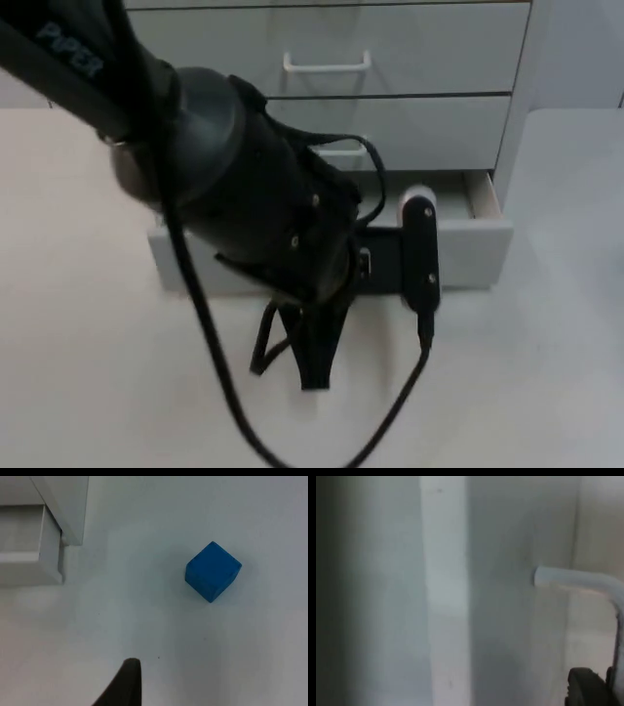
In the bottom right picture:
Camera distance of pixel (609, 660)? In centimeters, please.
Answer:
15.3 cm.
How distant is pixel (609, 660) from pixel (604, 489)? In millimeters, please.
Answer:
71 mm.
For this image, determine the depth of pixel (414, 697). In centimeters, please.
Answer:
18.3 cm.
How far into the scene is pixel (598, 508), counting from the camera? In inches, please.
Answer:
5.3 in.
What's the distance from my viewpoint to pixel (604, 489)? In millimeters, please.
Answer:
131 mm.
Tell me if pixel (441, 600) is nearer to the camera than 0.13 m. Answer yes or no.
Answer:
Yes.
